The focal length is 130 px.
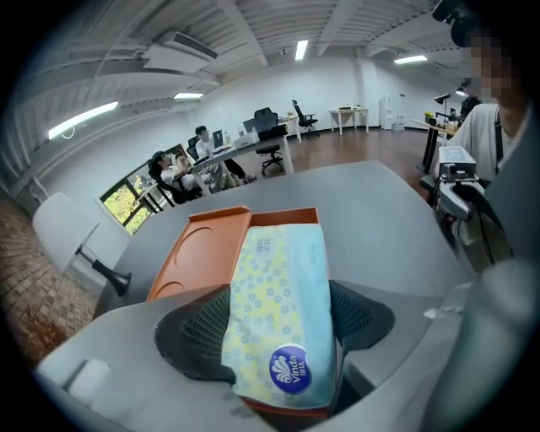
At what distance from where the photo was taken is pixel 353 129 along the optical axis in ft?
10.36

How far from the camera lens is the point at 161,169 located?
1.49 meters

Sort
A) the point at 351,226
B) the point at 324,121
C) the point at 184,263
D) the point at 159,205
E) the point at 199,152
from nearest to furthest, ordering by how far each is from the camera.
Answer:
the point at 184,263
the point at 351,226
the point at 199,152
the point at 159,205
the point at 324,121

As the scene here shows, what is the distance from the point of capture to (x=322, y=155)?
2306 millimetres

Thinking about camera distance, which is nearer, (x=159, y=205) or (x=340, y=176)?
(x=340, y=176)

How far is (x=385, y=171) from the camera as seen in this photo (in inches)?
11.52

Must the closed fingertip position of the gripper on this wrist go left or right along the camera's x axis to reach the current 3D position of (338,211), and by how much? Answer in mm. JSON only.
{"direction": "right", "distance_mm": 134}

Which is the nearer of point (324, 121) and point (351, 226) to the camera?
point (351, 226)

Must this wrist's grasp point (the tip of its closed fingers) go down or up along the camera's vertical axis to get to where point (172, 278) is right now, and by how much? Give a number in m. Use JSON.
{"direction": "down", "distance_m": 0.036}

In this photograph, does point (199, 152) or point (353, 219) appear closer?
point (353, 219)

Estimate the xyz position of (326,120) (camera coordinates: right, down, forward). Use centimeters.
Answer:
(166.3, -294.5, 314.9)

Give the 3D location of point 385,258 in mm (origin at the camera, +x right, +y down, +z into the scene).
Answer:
(175, 65, 152)

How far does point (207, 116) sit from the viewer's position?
3147mm

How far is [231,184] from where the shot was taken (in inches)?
87.48

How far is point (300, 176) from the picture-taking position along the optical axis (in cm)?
39.7

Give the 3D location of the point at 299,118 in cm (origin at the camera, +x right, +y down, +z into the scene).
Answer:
(81.3, -280.8, 305.5)

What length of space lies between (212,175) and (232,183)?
0.42 metres

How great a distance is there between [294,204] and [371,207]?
0.18 metres

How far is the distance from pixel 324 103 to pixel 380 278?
452.2cm

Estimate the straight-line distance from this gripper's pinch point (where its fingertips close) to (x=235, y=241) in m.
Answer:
0.08

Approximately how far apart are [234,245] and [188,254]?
0.275ft

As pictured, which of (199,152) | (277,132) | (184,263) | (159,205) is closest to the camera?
(184,263)

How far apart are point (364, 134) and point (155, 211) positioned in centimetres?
579.2

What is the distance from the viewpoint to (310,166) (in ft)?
6.90

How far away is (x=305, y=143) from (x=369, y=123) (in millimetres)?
2366

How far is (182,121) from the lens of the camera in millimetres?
3067

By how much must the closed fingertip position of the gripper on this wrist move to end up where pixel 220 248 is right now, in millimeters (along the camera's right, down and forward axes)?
(-77, -10, 54)
